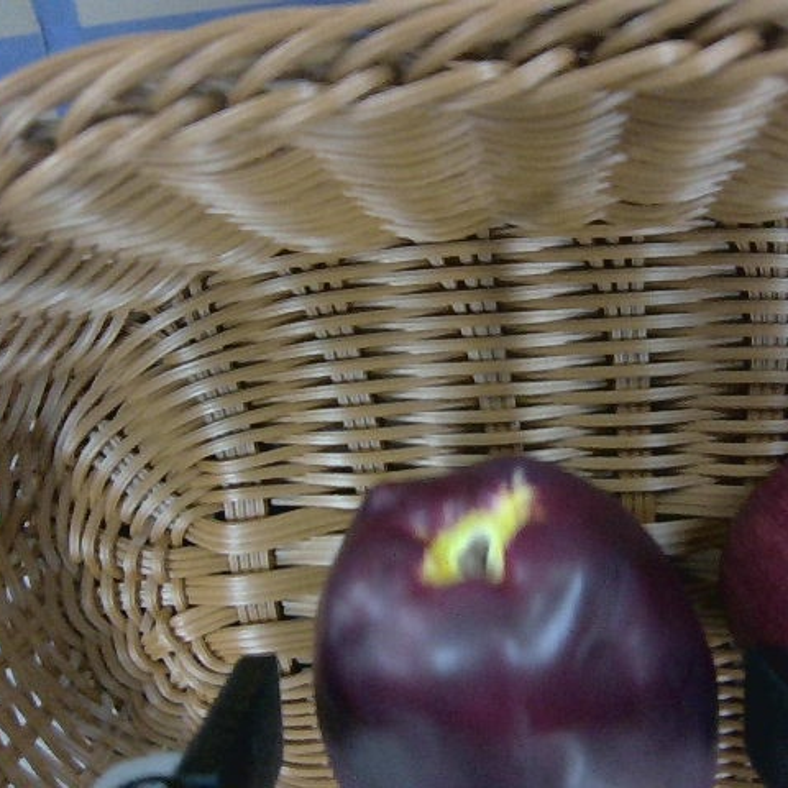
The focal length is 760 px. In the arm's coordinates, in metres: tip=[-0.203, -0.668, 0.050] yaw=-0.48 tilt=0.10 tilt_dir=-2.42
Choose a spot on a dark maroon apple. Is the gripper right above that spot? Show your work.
Dark maroon apple: pixel (514, 657)
Spot straight below the gripper: (507, 668)
Offset right in the picture ≈ 0.000 m
Offset up in the picture ≈ 0.017 m
Picture right, in the arm's axes = (cos(yaw), sin(yaw)) = (cos(-0.48), sin(-0.48)) = (0.887, -0.462)
Picture up, in the arm's axes = (-sin(yaw), cos(yaw)) = (0.462, 0.887)
Move = offset right × picture right + offset up × picture up = 0.000 × (0.887, -0.462) + 0.017 × (0.462, 0.887) = (0.008, 0.015) m
New position = tip + move = (-0.203, -0.668) + (0.008, 0.015) = (-0.195, -0.653) m
Length of the move = √(0.008² + 0.015²) = 0.017 m
Lined up (within 0.02 m)? 0.017 < 0.02, so yes
